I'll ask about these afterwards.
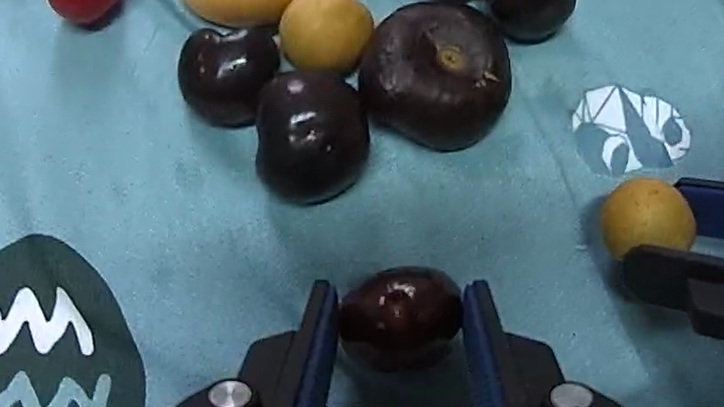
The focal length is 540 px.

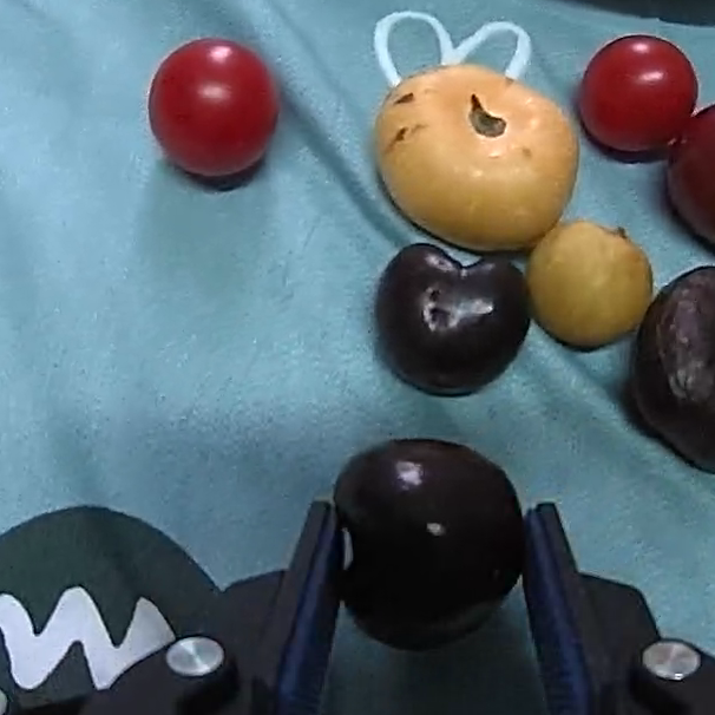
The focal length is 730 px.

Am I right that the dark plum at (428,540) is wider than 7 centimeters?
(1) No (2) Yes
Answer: (1) No
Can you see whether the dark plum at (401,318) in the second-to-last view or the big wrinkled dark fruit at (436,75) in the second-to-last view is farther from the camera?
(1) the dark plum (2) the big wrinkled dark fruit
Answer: (2) the big wrinkled dark fruit
